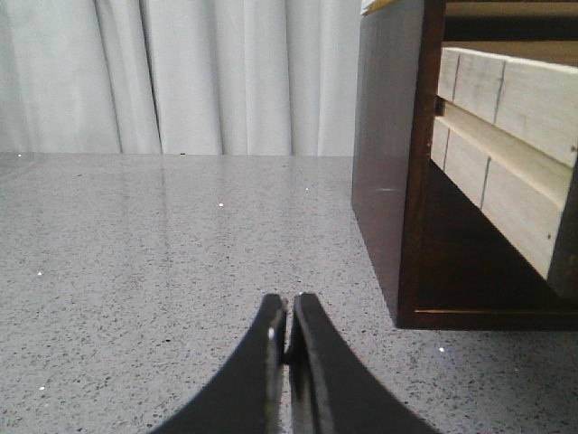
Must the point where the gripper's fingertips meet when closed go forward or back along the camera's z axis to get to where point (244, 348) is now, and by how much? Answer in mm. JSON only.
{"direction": "back", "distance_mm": 32}

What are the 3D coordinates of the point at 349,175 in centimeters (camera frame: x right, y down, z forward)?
(8.7, -3.4, 65.3)

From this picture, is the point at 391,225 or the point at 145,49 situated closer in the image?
the point at 391,225

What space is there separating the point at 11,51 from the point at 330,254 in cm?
65.6

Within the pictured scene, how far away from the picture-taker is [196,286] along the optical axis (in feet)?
1.15

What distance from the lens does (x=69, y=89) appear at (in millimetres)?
749

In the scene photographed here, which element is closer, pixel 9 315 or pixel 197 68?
pixel 9 315

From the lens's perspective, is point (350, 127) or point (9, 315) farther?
point (350, 127)

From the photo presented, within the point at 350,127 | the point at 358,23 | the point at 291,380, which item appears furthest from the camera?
the point at 350,127

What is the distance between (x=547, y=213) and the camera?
0.464 feet

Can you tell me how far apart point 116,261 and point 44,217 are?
0.533 ft

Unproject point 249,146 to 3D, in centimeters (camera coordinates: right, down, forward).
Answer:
(-7.0, -9.2, 77.5)

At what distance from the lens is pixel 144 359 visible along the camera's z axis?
26.9 cm

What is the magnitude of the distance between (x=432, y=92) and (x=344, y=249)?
200 mm

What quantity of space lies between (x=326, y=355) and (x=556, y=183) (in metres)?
0.10

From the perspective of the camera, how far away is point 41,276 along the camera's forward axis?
0.37m

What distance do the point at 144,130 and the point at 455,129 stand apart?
0.64 meters

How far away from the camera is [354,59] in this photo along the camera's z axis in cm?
72.5

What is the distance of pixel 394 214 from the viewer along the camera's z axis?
0.30m

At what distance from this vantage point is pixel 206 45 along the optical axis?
0.72 metres

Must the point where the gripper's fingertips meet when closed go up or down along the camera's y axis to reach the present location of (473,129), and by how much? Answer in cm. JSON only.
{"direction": "up", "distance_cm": 6.6}

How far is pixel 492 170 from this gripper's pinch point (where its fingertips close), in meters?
0.11

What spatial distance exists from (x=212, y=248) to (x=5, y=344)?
177mm

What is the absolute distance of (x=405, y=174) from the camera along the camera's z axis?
269mm

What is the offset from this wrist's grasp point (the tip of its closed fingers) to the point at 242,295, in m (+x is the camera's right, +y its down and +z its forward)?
(-0.035, 0.040, 0.221)

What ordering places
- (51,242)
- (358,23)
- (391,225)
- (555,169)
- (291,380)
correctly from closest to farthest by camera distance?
(291,380) → (555,169) → (391,225) → (51,242) → (358,23)

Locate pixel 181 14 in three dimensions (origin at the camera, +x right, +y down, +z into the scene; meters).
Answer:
(-0.171, -0.289, 0.706)
